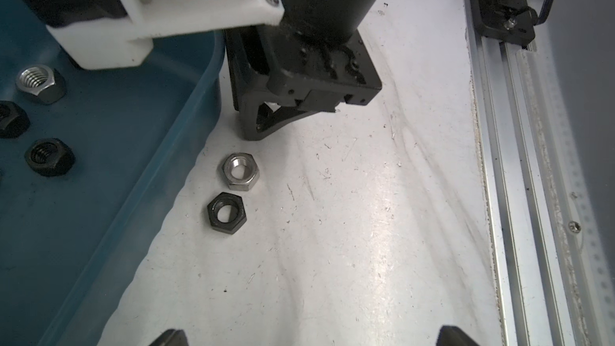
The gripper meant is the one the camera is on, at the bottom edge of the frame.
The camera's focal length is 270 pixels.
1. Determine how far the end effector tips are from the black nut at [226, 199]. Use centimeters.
10.8 cm
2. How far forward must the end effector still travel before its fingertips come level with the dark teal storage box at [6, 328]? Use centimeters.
3.4 cm
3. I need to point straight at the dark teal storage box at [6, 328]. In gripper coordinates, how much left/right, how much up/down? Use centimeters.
left 15.9 cm, down 4.2 cm
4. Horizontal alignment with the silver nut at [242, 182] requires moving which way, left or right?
left
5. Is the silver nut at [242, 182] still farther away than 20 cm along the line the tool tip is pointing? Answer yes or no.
no
